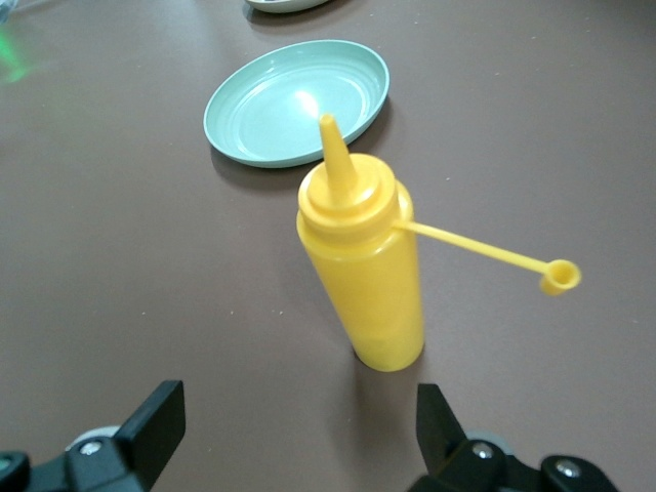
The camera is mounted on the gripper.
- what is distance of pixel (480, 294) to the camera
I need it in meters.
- 0.270 meters.
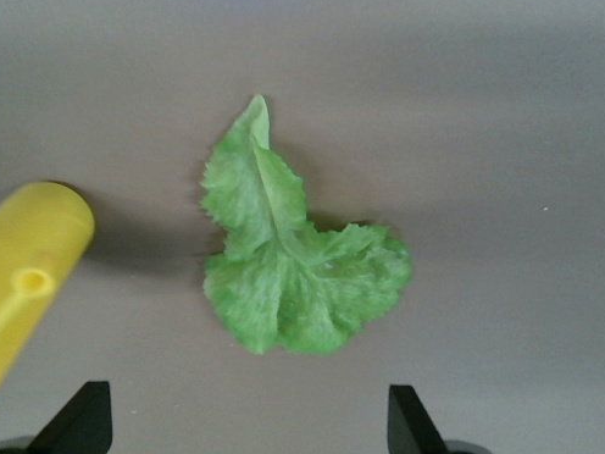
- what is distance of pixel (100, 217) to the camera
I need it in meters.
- 0.268 meters.
